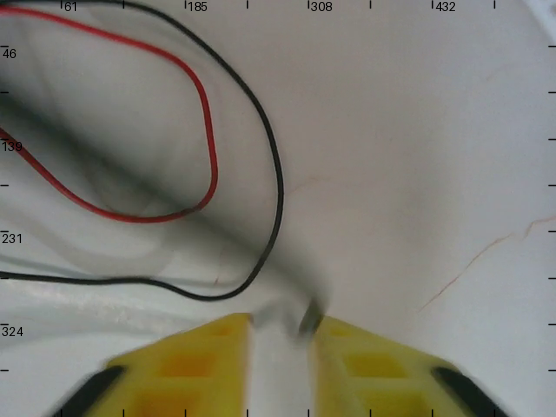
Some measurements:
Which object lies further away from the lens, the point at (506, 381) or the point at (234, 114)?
the point at (506, 381)
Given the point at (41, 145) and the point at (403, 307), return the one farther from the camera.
the point at (403, 307)
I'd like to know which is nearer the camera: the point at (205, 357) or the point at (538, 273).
the point at (205, 357)
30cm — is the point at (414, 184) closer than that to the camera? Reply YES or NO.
YES
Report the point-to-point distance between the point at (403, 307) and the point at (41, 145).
21.4cm
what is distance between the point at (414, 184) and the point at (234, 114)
10.8cm
